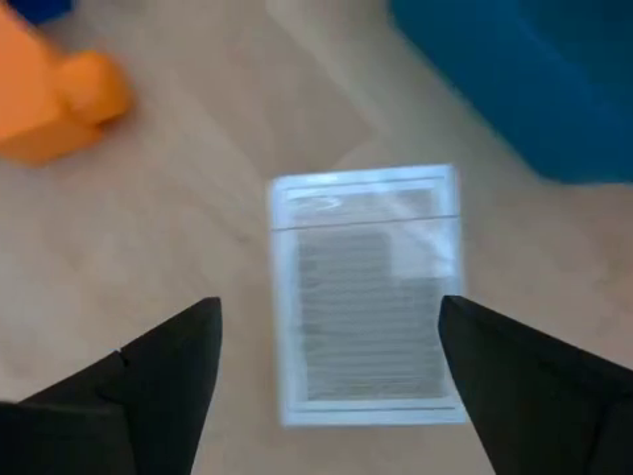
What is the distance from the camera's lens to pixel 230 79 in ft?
0.588

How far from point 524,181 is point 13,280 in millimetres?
220

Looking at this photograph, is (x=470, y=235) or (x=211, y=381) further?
(x=470, y=235)

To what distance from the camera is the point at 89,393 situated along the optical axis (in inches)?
2.24

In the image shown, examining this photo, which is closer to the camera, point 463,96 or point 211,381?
point 211,381

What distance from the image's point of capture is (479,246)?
16.9cm

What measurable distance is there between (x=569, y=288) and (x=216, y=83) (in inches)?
6.39

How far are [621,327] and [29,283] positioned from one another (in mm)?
242

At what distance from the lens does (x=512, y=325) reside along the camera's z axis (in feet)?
0.287

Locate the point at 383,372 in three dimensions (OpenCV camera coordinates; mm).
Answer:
(26, 53, 169)

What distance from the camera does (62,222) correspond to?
7.12 inches

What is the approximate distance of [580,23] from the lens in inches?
6.66

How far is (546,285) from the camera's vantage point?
0.167 meters

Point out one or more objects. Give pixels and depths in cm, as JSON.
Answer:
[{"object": "small white printed packet", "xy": [365, 297], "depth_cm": 17.1}]

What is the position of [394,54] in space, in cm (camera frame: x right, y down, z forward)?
(3.1, -7.4, 17.5)

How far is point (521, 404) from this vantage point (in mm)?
76

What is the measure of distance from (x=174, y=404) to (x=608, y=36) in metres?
0.196

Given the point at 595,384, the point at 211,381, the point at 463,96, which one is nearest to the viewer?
the point at 595,384
